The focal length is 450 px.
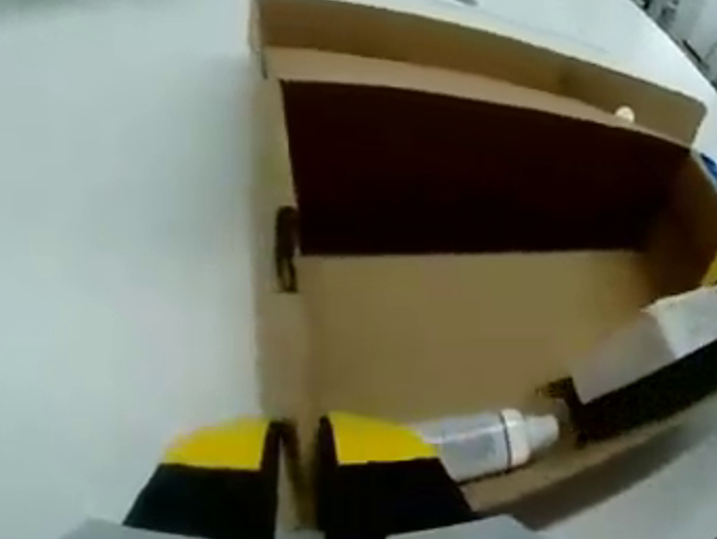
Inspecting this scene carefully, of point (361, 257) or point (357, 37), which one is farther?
point (357, 37)

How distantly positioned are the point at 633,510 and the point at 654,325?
0.435 ft

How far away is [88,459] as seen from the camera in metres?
0.150

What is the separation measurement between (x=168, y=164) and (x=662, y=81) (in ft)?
2.390

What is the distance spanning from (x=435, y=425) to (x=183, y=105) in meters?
0.238

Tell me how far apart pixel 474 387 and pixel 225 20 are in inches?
13.01

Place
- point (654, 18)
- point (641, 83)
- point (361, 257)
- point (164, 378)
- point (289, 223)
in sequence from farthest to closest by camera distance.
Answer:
point (654, 18) → point (641, 83) → point (361, 257) → point (164, 378) → point (289, 223)

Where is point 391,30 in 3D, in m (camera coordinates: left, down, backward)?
(-0.029, -0.176, -0.301)

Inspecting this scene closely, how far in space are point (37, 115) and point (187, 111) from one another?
0.105 m

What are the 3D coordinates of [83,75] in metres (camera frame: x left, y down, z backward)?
(0.192, -0.134, -0.250)

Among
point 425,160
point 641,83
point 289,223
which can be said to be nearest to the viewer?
point 289,223

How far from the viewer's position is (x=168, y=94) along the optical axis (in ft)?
0.853

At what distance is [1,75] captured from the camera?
0.230 metres

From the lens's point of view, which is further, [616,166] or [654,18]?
[654,18]

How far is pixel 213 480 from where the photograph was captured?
0.260ft

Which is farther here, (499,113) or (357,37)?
(357,37)

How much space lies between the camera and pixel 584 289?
26.6 cm

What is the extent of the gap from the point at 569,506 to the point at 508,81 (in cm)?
32.4

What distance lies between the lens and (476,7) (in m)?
0.460

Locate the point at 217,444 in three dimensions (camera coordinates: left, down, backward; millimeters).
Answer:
(31, 40, -93)

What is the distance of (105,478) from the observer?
0.149 meters

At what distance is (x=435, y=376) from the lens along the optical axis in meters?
0.209

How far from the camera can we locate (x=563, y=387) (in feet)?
0.727
